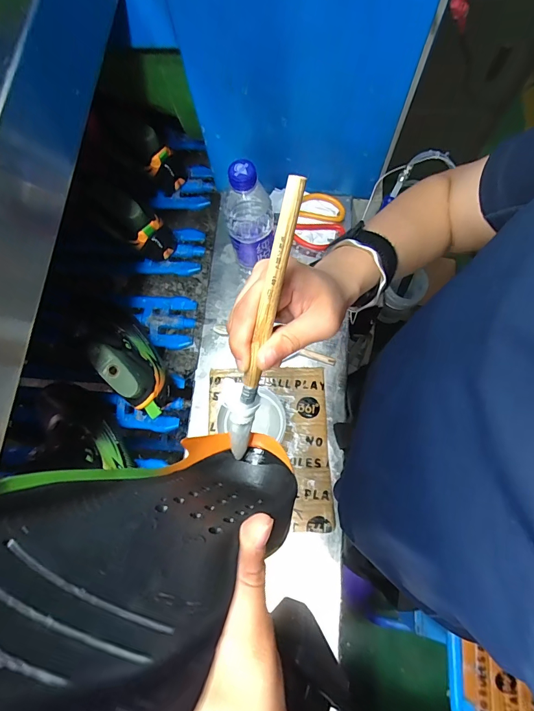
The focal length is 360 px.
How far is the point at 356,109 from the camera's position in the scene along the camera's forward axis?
1.754ft

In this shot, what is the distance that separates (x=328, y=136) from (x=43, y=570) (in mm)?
644

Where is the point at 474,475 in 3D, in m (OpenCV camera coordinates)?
(0.111, 0.064, 0.196)

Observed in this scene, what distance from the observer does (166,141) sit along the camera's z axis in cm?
79.7

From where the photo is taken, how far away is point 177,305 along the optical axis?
666 millimetres

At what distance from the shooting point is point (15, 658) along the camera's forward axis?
0.267ft

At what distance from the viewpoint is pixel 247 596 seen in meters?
0.15

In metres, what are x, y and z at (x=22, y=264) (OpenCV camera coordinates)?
(-0.376, -0.140, 0.560)

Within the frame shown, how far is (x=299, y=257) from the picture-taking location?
65.2 centimetres

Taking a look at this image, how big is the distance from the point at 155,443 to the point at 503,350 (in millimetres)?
742

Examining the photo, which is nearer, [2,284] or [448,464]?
[448,464]

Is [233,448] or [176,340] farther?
[176,340]

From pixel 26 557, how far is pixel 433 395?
0.715 feet

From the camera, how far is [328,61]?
484 mm

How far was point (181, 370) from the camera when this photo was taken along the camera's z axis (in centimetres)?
72.5

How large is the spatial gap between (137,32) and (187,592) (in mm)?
556

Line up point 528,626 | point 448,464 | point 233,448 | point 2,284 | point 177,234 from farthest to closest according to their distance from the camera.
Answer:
1. point 177,234
2. point 2,284
3. point 233,448
4. point 448,464
5. point 528,626

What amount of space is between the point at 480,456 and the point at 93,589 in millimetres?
188

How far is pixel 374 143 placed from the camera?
592 millimetres

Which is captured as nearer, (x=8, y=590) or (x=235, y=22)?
(x=8, y=590)

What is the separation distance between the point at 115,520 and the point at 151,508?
22mm

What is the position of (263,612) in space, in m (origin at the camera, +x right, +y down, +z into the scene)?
(-0.002, 0.111, 0.157)

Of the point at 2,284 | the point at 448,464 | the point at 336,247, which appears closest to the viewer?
the point at 448,464
